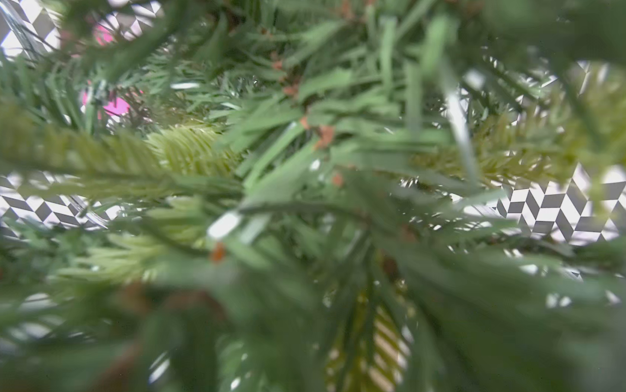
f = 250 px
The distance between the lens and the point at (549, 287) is 2 in.
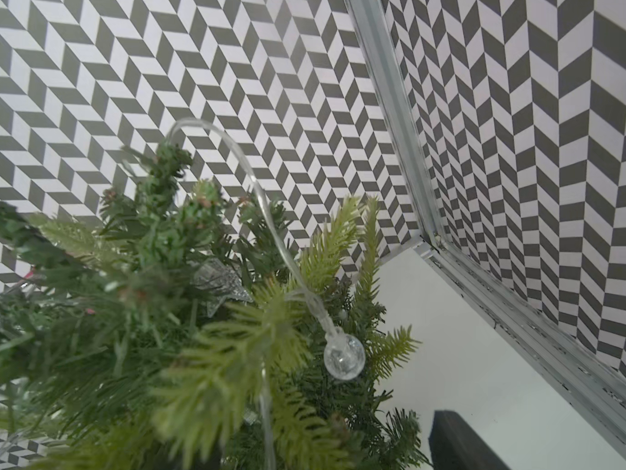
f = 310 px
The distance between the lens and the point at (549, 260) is 15 in.
